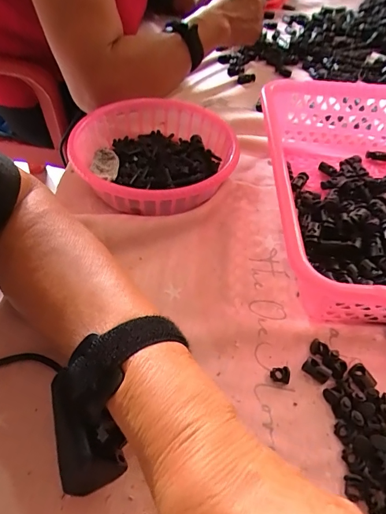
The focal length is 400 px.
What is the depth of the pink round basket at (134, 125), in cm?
42.3
